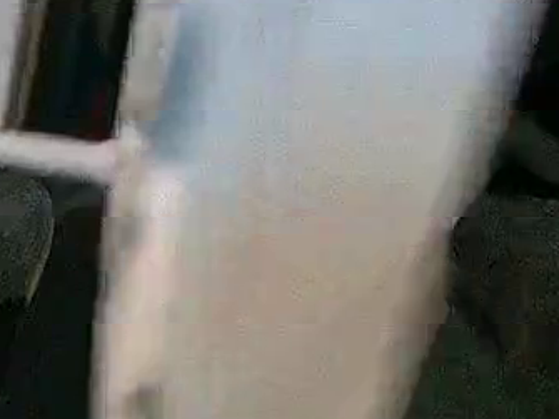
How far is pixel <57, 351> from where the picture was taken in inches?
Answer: roughly 13.2 inches
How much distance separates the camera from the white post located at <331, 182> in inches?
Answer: roughly 3.6 inches
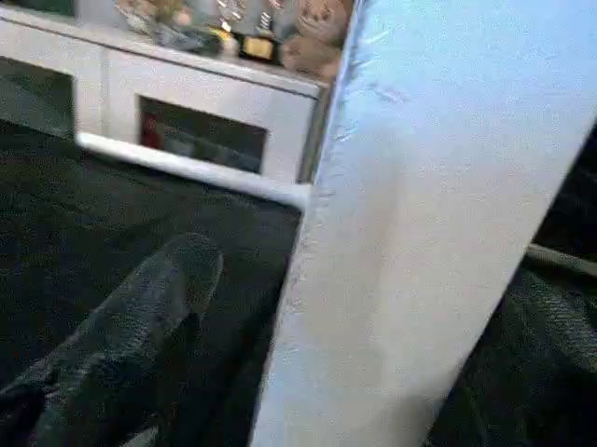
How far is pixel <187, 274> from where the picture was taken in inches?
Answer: roughly 3.4 inches
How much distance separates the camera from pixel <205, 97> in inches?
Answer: roughly 23.6 inches
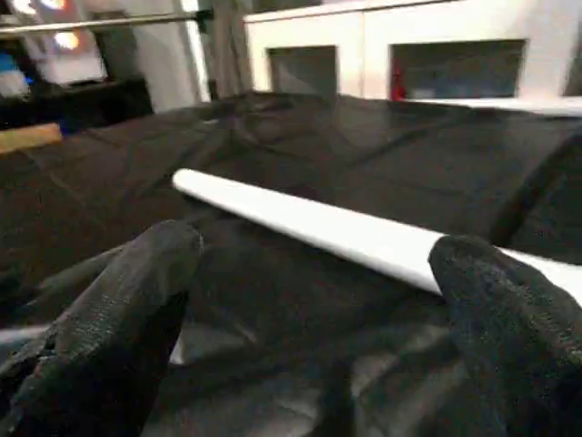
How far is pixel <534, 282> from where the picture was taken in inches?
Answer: roughly 2.9 inches
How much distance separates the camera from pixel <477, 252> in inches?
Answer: roughly 3.3 inches
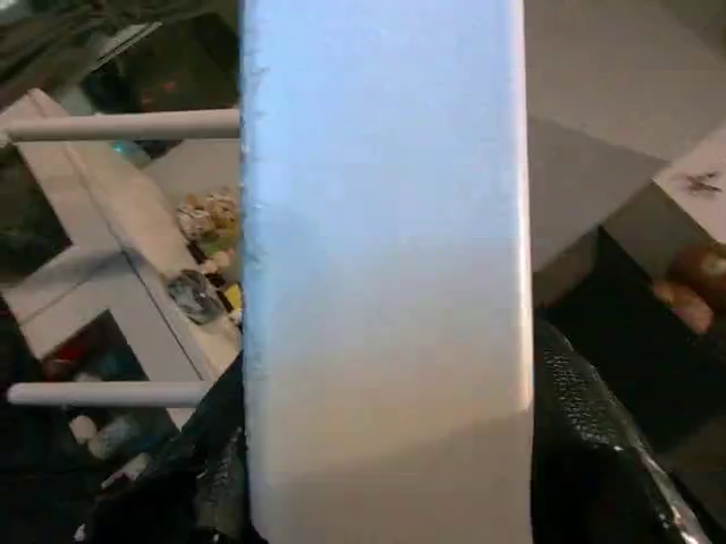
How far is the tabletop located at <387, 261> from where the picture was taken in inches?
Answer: roughly 2.7 inches
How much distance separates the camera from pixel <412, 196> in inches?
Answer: roughly 2.6 inches
